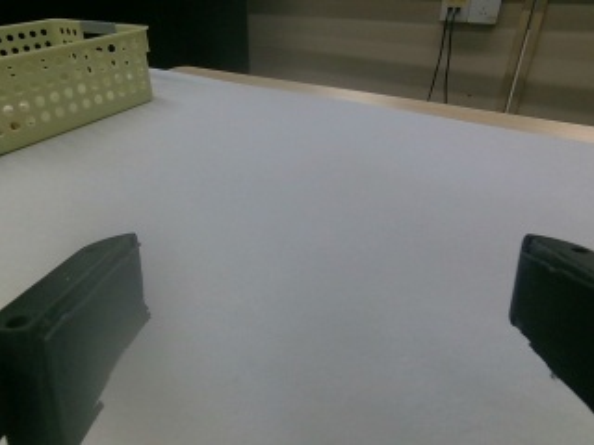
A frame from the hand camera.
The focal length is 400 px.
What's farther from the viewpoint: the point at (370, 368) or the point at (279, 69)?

point at (279, 69)

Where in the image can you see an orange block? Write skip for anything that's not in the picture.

skip

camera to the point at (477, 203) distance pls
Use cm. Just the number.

28.1

